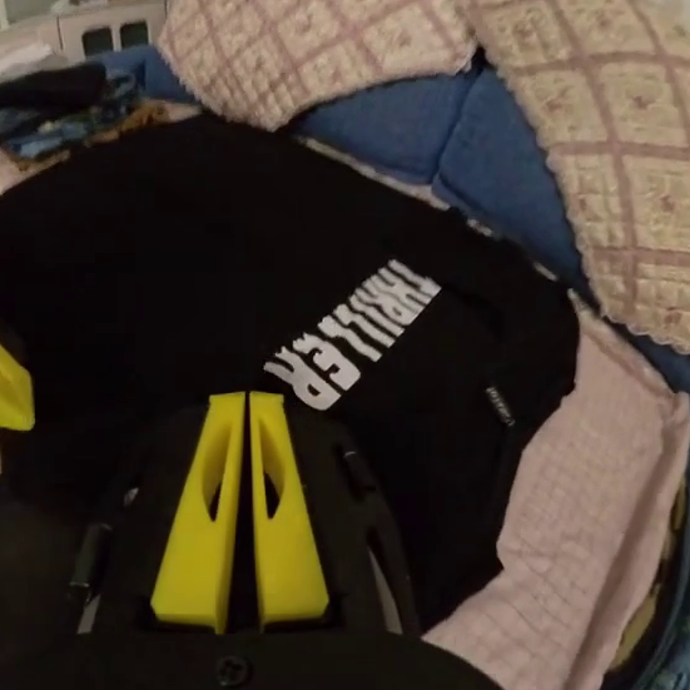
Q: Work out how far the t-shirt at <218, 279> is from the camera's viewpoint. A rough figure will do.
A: 42 centimeters.
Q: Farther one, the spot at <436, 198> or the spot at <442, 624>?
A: The spot at <436, 198>.
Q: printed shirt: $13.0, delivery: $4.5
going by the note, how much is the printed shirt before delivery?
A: $13.0
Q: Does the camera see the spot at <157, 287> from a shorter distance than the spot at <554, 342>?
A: Yes.
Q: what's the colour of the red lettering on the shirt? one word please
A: white
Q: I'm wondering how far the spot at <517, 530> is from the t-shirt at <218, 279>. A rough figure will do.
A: 44 centimeters.
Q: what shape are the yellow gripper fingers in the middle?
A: long, tapered wedges
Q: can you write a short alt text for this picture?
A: a gripper hovers over a dark printed garment spread out on soft furnishings.
